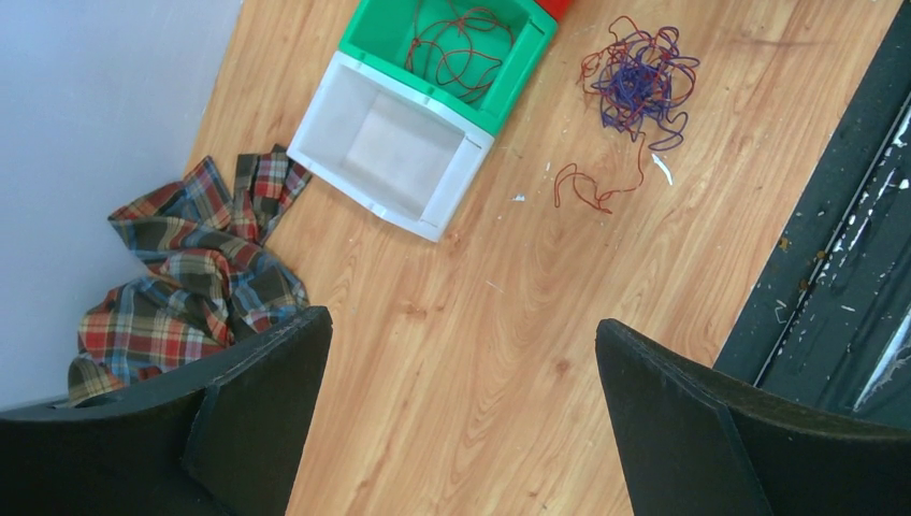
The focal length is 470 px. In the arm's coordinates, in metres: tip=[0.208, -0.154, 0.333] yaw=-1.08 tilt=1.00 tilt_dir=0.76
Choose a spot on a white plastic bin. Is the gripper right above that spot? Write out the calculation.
White plastic bin: pixel (384, 142)
Spot straight below the gripper: (596, 307)
Gap right in the picture ≈ -0.235 m
Gap up in the picture ≈ 0.184 m
Picture right, in the arm's axes = (cos(yaw), sin(yaw)) = (cos(-1.08), sin(-1.08)) = (0.471, -0.882)
Picture up, in the arm's axes = (-sin(yaw), cos(yaw)) = (0.882, 0.471)
Move = gap right × picture right + gap up × picture up = -0.235 × (0.471, -0.882) + 0.184 × (0.882, 0.471) = (0.052, 0.294) m
Target = tip + move = (0.208, -0.154) + (0.052, 0.294) = (0.260, 0.140) m
Length of the move = √(0.052² + 0.294²) = 0.299 m
Lined up (within 0.02 m)? 0.299 ≥ 0.02, so no
